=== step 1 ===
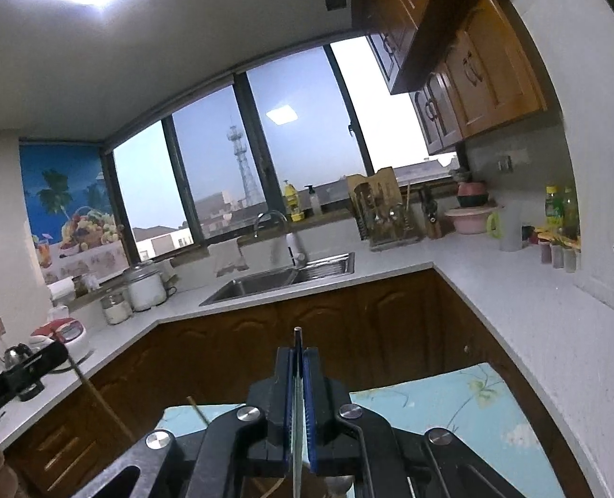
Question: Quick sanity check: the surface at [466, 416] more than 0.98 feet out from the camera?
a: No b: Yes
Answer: b

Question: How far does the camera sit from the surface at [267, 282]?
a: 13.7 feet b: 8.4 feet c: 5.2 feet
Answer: c

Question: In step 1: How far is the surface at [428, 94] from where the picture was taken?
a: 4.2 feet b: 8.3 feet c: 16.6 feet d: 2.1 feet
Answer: a

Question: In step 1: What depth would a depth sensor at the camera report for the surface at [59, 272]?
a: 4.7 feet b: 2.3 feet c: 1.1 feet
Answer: a

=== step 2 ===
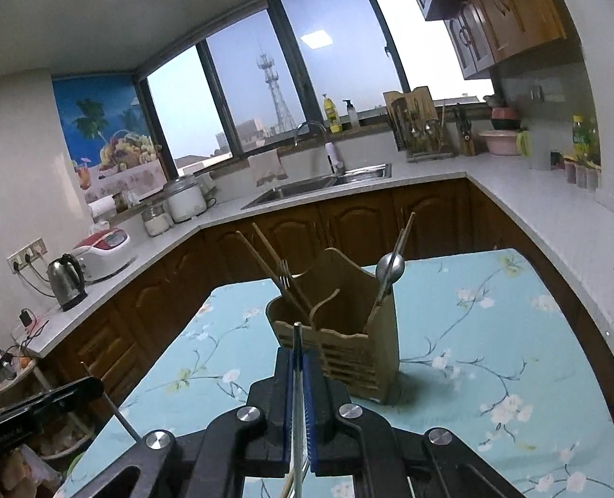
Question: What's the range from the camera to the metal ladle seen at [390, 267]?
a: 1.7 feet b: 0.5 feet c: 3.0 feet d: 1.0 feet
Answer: d

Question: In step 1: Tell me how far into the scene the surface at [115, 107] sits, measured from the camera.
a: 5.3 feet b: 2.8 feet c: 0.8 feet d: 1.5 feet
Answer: a

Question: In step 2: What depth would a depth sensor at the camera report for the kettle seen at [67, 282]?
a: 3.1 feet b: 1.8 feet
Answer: a

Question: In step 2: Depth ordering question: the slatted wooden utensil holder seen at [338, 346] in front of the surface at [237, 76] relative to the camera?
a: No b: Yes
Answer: b

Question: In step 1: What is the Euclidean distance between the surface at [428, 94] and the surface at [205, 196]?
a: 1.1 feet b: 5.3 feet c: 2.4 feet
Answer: b

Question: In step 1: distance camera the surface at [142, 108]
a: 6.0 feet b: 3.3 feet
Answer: a

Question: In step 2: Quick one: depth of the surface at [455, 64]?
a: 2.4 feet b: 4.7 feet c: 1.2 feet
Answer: b

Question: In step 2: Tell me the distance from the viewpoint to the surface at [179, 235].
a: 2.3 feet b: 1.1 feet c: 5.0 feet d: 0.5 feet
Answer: c

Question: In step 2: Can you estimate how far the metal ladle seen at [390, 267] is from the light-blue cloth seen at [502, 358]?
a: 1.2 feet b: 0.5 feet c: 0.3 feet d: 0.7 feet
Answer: d

